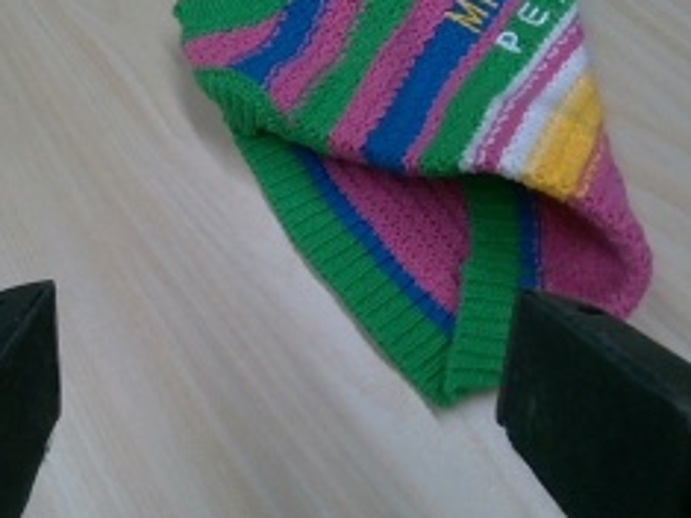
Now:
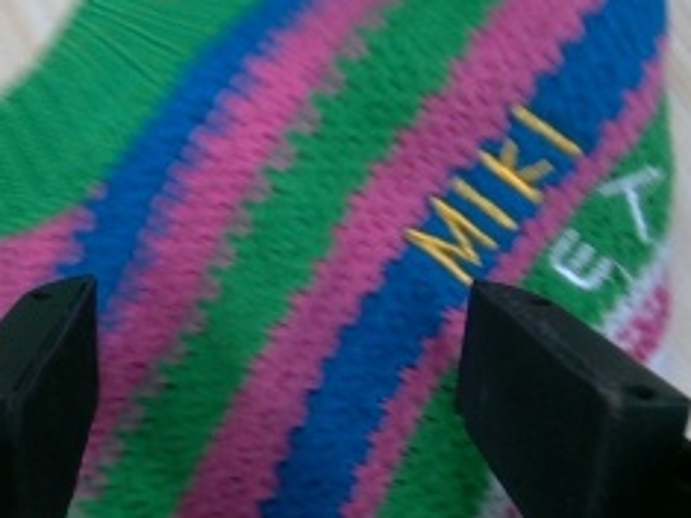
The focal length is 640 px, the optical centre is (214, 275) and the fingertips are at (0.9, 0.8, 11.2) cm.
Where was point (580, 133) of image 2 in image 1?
out of view
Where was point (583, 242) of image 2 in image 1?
[533, 7]
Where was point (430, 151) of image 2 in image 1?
out of view
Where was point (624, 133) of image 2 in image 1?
out of view
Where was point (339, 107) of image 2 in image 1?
out of view
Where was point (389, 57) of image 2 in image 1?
out of view
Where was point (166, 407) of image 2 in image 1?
[333, 80]
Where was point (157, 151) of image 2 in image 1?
out of view
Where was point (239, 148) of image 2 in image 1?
out of view
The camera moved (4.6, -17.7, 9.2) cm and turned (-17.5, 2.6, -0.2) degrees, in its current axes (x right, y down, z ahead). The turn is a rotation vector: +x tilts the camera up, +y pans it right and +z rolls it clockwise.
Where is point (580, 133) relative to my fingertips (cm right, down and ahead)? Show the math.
Match in image 1: out of view, so can't triangulate
Depth by eye ≈ 12.9 cm
Right of the camera = (x - centre x) * depth / focal length = (580 - 214) * 12.9 / 640 = 7.4 cm
Down from the camera = (y - centre y) * depth / focal length = (133 - 275) * 12.9 / 640 = -2.9 cm
From the fingertips = (right, down, depth) - fingertips = (7.4, -2.9, 12.9) - (0.9, 0.8, 11.2) = (6.5, -3.7, 1.7) cm
Is that point where the fingertips would close? no
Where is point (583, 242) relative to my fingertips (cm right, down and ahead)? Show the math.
Match in image 1: (533, 7)
Lens distortion: small
Without the rotation = (533, 7) rotated by (17.5, -2.6, 0.2) degrees = (559, -254)
Disparity in y = -254 - 242 = -496 px
Pixels from centre = -254 - 275 = -529 px
Depth = (focal length * move down - pixels from centre * move ahead) / disparity = (640 * (-17.7) - (-529) * 9.2) / (-496) = (-11328 - (-4866.8)) / (-496) = -6461.2 / (-496) = 13.0 cm
Right of the camera = (x - centre x) * depth / focal length = (583 - 214) * 13.0 / 640 = 7.5 cm
Down from the camera = (y - centre y) * depth / focal length = (242 - 275) * 13.0 / 640 = -0.7 cm
From the fingertips = (right, down, depth) - fingertips = (7.5, -0.7, 13.0) - (0.9, 0.8, 11.2) = (6.6, -1.5, 1.8) cm
Is that point where the fingertips would close? no
